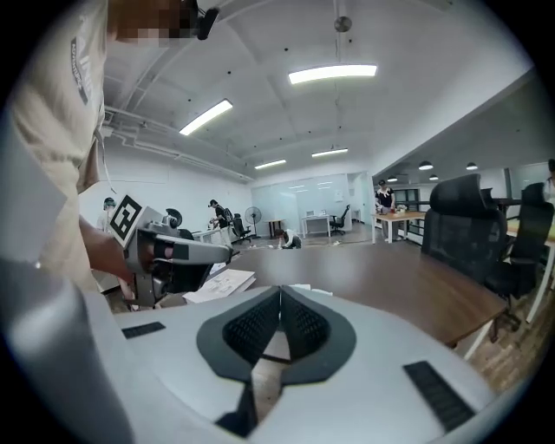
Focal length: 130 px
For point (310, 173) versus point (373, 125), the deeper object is point (310, 173).
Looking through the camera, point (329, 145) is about 4.58 meters away.
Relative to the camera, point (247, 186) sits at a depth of 6.04 meters.
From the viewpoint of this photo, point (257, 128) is 3.50 meters away.
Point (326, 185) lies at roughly 5.00 meters from the camera.
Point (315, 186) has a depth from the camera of 5.14 meters.
